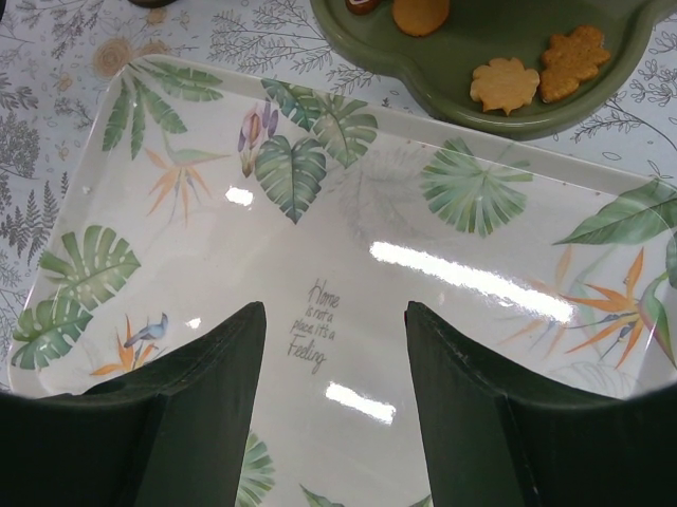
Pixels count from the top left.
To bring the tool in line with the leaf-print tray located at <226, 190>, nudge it left.
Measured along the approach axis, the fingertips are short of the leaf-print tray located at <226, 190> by 0.16 m.
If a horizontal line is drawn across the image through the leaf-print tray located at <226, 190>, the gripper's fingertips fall below it.
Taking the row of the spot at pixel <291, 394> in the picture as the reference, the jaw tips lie above it.
